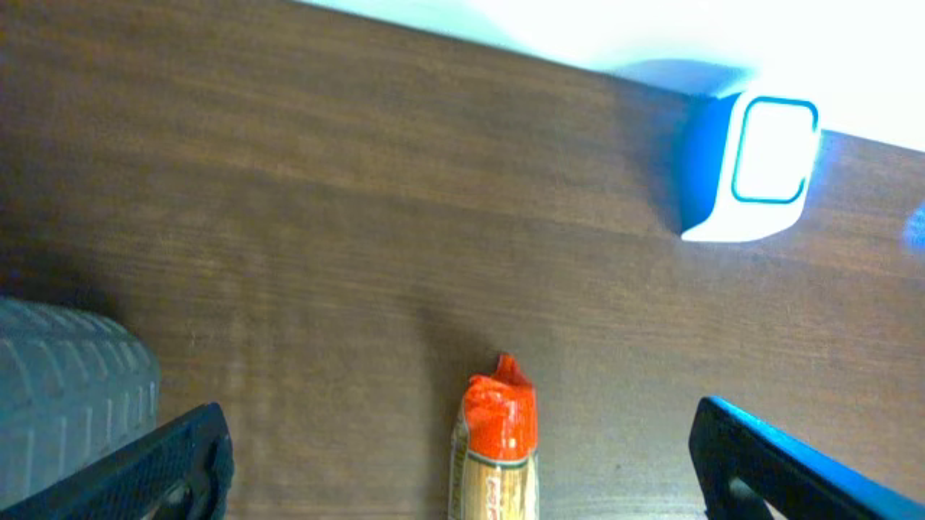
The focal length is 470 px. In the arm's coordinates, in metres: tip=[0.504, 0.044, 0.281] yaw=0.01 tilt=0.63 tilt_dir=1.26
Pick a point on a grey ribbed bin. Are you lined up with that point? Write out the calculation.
Grey ribbed bin: pixel (78, 369)
Spot straight below the gripper: (381, 350)
Gap right in the picture ≈ -0.155 m
Gap up in the picture ≈ -0.002 m
Picture right, in the arm's axes = (cos(yaw), sin(yaw)) = (cos(0.01), sin(0.01)) = (1.000, 0.010)
Picture up, in the arm's axes = (-sin(yaw), cos(yaw)) = (-0.010, 1.000)
Move = gap right · picture right + gap up · picture up = -0.155 · (1.000, 0.010) + (-0.002) · (-0.010, 1.000) = (-0.155, -0.004) m
Goal = tip + move = (0.504, 0.044) + (-0.155, -0.004) = (0.349, 0.040) m
Length of the move = √((-0.155)² + (-0.004)²) = 0.155 m
Lined up (within 0.02 m)? 0.155 ≥ 0.02, so no
